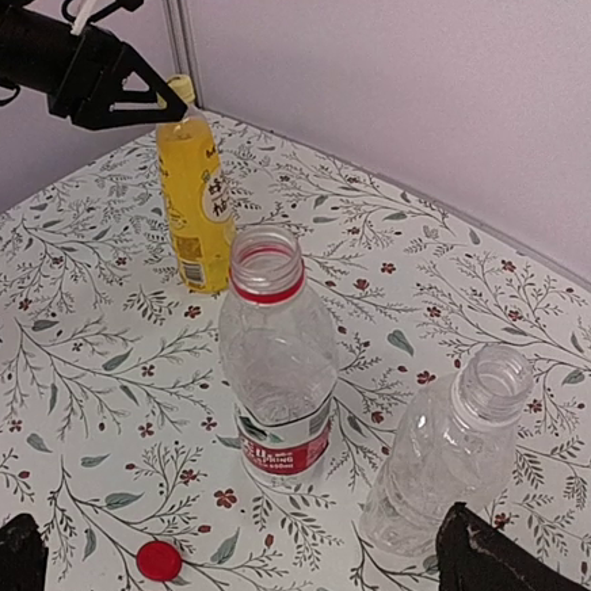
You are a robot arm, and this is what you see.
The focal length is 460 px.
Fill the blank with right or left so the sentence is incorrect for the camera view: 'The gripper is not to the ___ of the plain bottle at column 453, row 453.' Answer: Left.
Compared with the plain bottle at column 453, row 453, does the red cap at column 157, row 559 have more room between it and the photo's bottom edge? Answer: No.
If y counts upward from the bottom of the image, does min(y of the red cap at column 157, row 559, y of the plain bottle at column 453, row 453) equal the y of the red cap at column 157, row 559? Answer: Yes.
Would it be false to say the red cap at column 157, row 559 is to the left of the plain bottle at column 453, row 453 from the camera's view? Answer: No.
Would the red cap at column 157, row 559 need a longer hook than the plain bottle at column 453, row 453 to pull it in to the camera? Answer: Yes.
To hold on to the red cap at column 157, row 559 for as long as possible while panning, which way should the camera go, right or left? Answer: Left.
